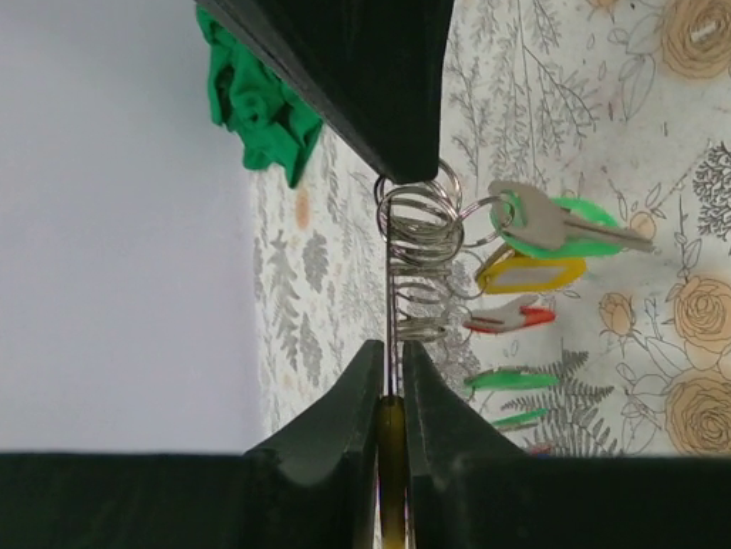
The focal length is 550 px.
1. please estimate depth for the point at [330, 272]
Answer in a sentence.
The range from the camera to the point at [330, 272] is 19.7 in.
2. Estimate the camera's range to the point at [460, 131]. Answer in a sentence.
The point at [460, 131] appears at a camera distance of 12.7 in.
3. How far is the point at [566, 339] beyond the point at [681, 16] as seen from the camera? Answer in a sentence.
How much farther the point at [566, 339] is than the point at [681, 16] from the camera: 2.2 in.
